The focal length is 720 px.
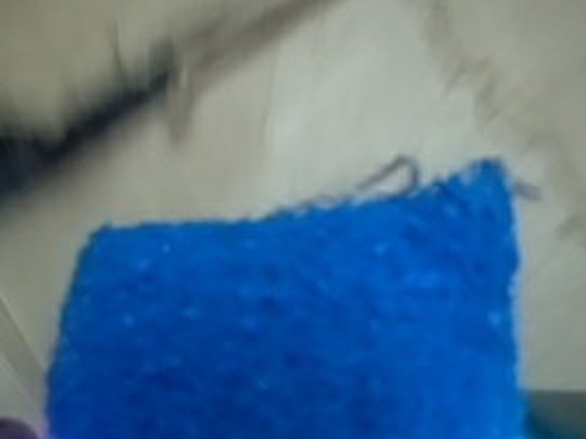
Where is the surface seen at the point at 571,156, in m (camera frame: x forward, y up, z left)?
(0.129, 0.011, -0.049)

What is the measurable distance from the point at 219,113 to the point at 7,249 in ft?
0.15

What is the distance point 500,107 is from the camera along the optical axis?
0.13 metres

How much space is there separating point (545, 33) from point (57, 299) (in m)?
0.10

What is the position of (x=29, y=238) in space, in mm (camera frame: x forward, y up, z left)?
(124, -4, 47)

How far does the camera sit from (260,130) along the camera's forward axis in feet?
0.41

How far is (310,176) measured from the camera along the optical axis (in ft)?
0.41

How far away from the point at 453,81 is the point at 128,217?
0.204 ft

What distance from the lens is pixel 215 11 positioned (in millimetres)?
123

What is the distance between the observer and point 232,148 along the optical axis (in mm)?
126

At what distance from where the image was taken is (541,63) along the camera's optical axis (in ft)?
0.42

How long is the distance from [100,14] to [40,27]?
1.1 centimetres

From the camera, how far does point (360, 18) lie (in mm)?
128

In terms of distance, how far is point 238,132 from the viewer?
4.97 inches

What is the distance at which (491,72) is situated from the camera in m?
0.13

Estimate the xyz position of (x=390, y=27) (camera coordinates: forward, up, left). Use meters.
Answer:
(0.128, 0.034, -0.017)
